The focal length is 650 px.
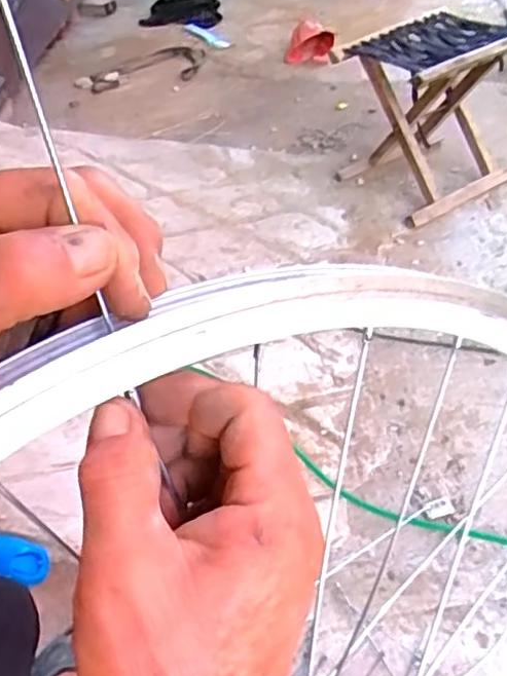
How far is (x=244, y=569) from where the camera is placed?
0.619 ft

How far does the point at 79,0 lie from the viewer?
8.539 feet

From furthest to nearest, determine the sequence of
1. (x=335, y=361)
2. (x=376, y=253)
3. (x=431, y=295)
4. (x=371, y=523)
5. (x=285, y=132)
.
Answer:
1. (x=285, y=132)
2. (x=376, y=253)
3. (x=335, y=361)
4. (x=371, y=523)
5. (x=431, y=295)

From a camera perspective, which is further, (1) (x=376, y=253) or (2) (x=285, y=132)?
(2) (x=285, y=132)

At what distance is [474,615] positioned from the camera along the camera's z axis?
69.0 cm

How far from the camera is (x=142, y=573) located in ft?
0.59

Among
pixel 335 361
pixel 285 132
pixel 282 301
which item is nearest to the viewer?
pixel 282 301

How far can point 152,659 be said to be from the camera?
0.575 feet

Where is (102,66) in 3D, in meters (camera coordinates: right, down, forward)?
(-0.521, -0.935, 2.274)

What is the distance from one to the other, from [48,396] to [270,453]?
72mm

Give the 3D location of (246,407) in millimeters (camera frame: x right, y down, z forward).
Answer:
(-2, 23, 217)

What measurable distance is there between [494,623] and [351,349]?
462 millimetres

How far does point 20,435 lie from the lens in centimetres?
20.1

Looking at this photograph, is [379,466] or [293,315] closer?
[293,315]

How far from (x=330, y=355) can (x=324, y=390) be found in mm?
77

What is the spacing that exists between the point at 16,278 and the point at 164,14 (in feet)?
8.48

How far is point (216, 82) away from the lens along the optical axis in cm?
192.5

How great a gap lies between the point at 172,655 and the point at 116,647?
16 millimetres

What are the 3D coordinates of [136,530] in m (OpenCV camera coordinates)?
(-0.035, 0.057, 0.188)

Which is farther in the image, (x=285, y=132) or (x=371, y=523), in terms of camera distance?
(x=285, y=132)

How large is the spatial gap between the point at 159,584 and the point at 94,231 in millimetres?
106

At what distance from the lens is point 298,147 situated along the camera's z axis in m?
1.57

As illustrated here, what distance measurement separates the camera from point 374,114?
163.7cm
